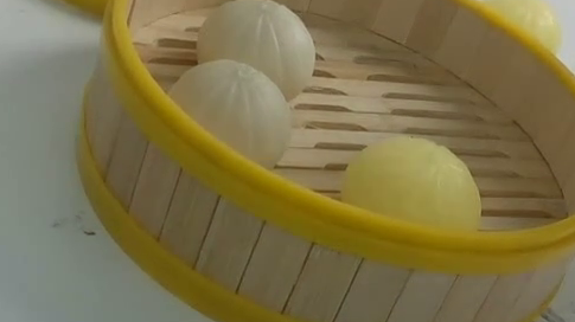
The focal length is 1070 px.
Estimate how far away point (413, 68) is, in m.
0.53
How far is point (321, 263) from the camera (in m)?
0.37
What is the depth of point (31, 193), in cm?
41.9
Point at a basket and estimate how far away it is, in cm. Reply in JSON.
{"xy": [370, 291], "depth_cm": 37.3}
